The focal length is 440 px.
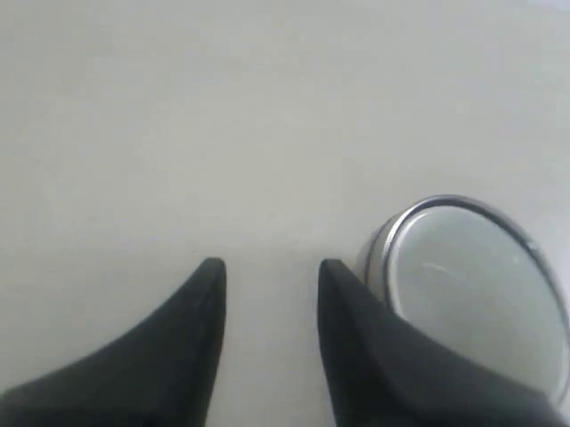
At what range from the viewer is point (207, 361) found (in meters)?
0.094

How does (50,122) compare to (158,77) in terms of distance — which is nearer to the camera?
(50,122)

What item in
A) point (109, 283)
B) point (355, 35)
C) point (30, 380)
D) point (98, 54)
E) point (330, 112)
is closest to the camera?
point (30, 380)

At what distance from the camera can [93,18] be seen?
38.7 cm

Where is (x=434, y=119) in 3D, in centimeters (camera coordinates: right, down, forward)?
(16.0, -7.9, 46.6)

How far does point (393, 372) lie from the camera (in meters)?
0.066

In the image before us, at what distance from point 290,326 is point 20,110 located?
250 millimetres

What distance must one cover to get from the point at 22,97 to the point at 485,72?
0.493 meters

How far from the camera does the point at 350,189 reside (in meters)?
0.383

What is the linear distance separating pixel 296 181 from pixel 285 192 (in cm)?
1.6

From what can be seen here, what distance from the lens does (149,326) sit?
0.265 feet

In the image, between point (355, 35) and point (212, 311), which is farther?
point (355, 35)

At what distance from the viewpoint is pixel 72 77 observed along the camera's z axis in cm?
35.1

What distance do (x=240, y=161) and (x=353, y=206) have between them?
0.103 m

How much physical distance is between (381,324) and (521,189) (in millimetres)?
431

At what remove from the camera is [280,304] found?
31.2cm

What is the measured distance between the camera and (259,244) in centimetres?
33.0

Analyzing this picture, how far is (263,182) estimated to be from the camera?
359mm

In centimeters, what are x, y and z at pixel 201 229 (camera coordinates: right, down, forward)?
(-6.0, 2.7, 32.2)

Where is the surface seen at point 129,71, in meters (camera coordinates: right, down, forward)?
(-0.129, -0.103, 0.372)

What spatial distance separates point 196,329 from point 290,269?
250 millimetres

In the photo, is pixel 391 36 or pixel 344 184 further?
pixel 391 36

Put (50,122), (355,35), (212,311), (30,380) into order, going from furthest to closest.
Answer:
(355,35), (50,122), (30,380), (212,311)
